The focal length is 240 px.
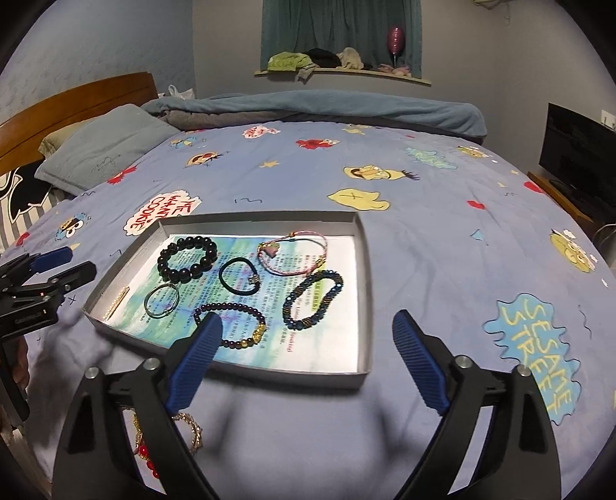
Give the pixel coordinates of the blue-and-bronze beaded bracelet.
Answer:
(313,304)

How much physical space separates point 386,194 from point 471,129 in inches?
34.73

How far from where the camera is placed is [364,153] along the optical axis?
574 millimetres

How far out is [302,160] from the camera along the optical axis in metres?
0.539

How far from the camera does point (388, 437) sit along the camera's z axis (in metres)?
0.115

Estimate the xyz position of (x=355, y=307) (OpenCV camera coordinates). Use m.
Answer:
(0.045, 0.050, 0.204)

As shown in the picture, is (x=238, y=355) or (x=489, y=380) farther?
(x=238, y=355)

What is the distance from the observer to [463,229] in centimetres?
29.3

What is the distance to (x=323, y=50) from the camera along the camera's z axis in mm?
1676

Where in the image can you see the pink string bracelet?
[296, 254]

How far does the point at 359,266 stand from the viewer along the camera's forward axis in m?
0.237

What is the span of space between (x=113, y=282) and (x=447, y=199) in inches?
21.05

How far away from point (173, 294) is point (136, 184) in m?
0.478

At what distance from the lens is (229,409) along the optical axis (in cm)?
13.8

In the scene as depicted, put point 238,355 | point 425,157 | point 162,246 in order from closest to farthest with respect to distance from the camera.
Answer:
point 238,355 → point 162,246 → point 425,157

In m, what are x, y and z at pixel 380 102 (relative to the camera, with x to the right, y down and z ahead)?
(0.340, -0.677, 0.882)

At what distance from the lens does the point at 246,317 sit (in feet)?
0.678

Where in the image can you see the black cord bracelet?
(238,277)

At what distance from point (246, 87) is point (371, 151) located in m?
1.929

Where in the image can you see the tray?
[367,307]

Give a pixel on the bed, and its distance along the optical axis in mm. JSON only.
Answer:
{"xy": [442, 246], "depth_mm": 266}

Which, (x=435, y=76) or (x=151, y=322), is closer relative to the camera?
(x=151, y=322)
